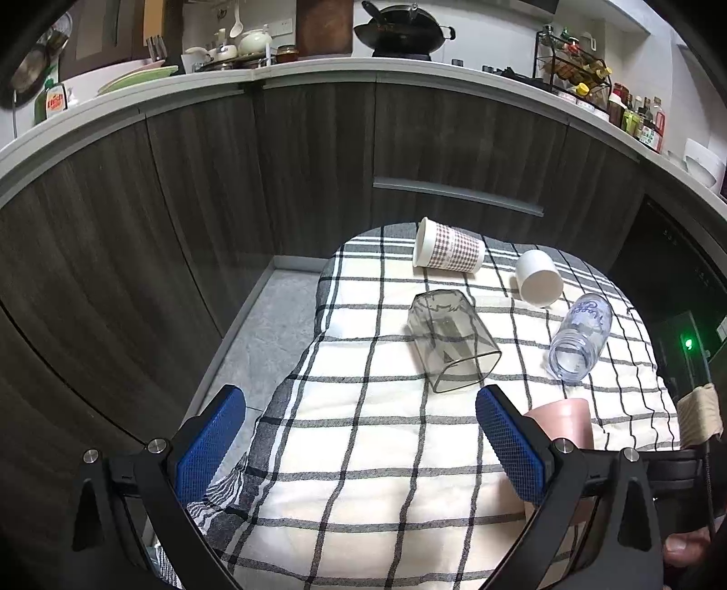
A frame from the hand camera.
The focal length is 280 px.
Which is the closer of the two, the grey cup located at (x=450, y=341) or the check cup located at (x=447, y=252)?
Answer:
the grey cup
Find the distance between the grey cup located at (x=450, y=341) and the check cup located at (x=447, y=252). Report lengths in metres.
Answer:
They're about 0.164 m apart.
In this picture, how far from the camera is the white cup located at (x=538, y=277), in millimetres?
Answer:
Roughly 317 mm from the viewpoint.
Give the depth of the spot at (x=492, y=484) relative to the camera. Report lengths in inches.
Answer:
Depth: 7.5 in.
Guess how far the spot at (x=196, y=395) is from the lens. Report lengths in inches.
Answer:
About 25.6 in from the camera.
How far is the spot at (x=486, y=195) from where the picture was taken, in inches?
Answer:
30.6 in, roughly.
